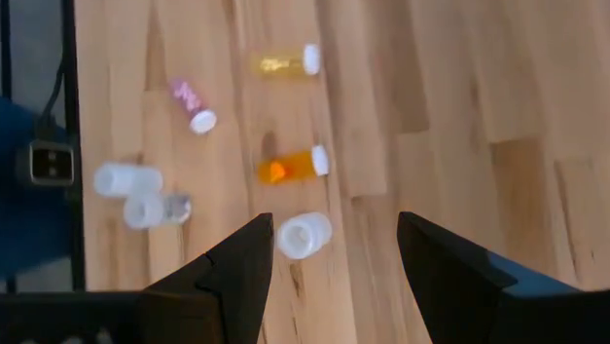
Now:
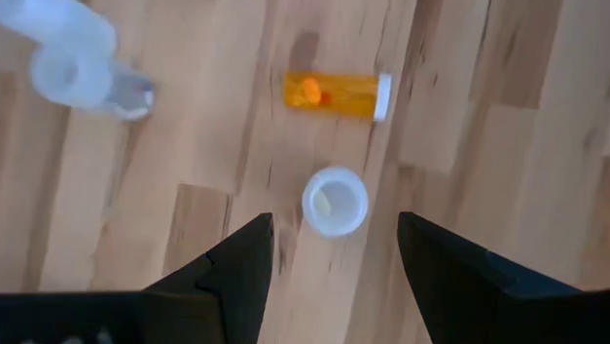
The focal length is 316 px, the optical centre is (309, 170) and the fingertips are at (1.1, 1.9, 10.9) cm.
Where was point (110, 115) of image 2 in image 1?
[170, 223]
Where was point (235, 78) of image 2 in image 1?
[234, 176]
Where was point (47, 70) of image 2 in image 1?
[131, 211]
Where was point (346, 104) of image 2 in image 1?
[302, 170]
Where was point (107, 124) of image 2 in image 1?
[169, 229]
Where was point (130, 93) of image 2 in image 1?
[177, 206]
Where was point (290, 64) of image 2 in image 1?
[262, 156]
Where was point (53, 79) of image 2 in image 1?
[135, 215]
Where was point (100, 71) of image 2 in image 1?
[156, 202]
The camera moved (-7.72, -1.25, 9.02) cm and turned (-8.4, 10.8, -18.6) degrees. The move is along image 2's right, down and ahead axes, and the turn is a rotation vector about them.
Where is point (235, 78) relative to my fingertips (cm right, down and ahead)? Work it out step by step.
Match in image 1: (234, 176)
Lens distortion: small
With the camera's turn undone = (234, 176) rotated by (8.4, -10.8, 18.6) degrees = (177, 93)
Disparity in x = 177 - 235 = -58 px
Pixels from centre = 177 - 309 = -132 px
Depth = (focal length * move right - pixels from centre * move ahead) / disparity = (316 * (-7.72) - (-132) * 9.02) / (-58) = (-2439.52 - (-1190.64)) / (-58) = -1248.88 / (-58) = 21.5 cm
Right of the camera = (x - centre x) * depth / focal length = (235 - 309) * 21.5 / 316 = -5.0 cm
Down from the camera = (y - centre y) * depth / focal length = (78 - 170) * 21.5 / 316 = -6.3 cm
From the fingertips = (right, down, depth) - fingertips = (-5.0, -6.3, 21.5) - (1.1, 1.9, 10.9) = (-6.1, -8.2, 10.6) cm
Is that point where the fingertips would close? no
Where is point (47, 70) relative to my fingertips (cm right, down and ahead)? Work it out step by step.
Match in image 1: (131, 211)
Lens distortion: small
With the camera's turn undone = (131, 211) rotated by (8.4, -10.8, 18.6) degrees = (45, 90)
Disparity in y = 90 - 70 = 20 px
Pixels from centre = 90 - 170 = -80 px
Depth = (focal length * move down - pixels from centre * move ahead) / disparity = (316 * (-1.25) - (-80) * 9.02) / 20 = (-395 - (-721.6)) / 20 = 326.6 / 20 = 16.3 cm
Right of the camera ~ -13.7 cm
Down from the camera ~ -5.3 cm
From the fingertips = (right, down, depth) - fingertips = (-13.7, -5.3, 16.3) - (1.1, 1.9, 10.9) = (-14.8, -7.2, 5.4) cm
Is that point where the fingertips would close? no
